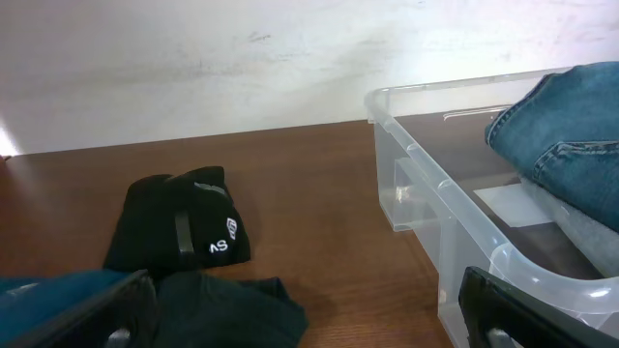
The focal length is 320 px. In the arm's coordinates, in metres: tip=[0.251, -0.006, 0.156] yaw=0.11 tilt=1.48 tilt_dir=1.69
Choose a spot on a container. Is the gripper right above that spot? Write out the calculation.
Container: pixel (413, 109)
Going straight down, the gripper lands: below the image
Offset right in the image ≈ 0.113 m
Offset up in the image ≈ 0.272 m
Image right, in the arm's axes = (cos(yaw), sin(yaw)) = (cos(0.11), sin(0.11)) = (0.994, 0.110)
Image up, in the arm's axes = (-sin(yaw), cos(yaw)) = (-0.110, 0.994)
Move = offset right × image right + offset up × image up = 0.113 × (0.994, 0.110) + 0.272 × (-0.110, 0.994) = (0.082, 0.283) m
New position = tip + move = (0.251, -0.006) + (0.082, 0.283) = (0.333, 0.277) m
Length of the move = √(0.082² + 0.283²) = 0.295 m
Lined up (within 0.02 m)? 0.295 ≥ 0.02, so no
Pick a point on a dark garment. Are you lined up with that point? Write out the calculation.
Dark garment: pixel (220, 313)
Going straight down, the gripper lands: below the image
Offset right in the image ≈ -0.076 m
Offset up in the image ≈ 0.082 m
Image right, in the arm's axes = (cos(yaw), sin(yaw)) = (cos(0.11), sin(0.11)) = (0.994, 0.110)
Image up, in the arm's axes = (-sin(yaw), cos(yaw)) = (-0.110, 0.994)
Move = offset right × image right + offset up × image up = -0.076 × (0.994, 0.110) + 0.082 × (-0.110, 0.994) = (-0.085, 0.073) m
New position = tip + move = (0.251, -0.006) + (-0.085, 0.073) = (0.166, 0.067) m
Length of the move = √((-0.085)² + 0.073²) = 0.112 m
Lined up (within 0.02 m)? 0.112 ≥ 0.02, so no
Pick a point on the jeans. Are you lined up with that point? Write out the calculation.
Jeans: pixel (553, 134)
Going straight down, the gripper lands: below the image
Offset right in the image ≈ 0.235 m
Offset up in the image ≈ 0.215 m
Image right, in the arm's axes = (cos(yaw), sin(yaw)) = (cos(0.11), sin(0.11)) = (0.994, 0.110)
Image up, in the arm's axes = (-sin(yaw), cos(yaw)) = (-0.110, 0.994)
Move = offset right × image right + offset up × image up = 0.235 × (0.994, 0.110) + 0.215 × (-0.110, 0.994) = (0.210, 0.240) m
New position = tip + move = (0.251, -0.006) + (0.210, 0.240) = (0.461, 0.234) m
Length of the move = √(0.210² + 0.240²) = 0.319 m
Lined up (within 0.02 m)? 0.319 ≥ 0.02, so no
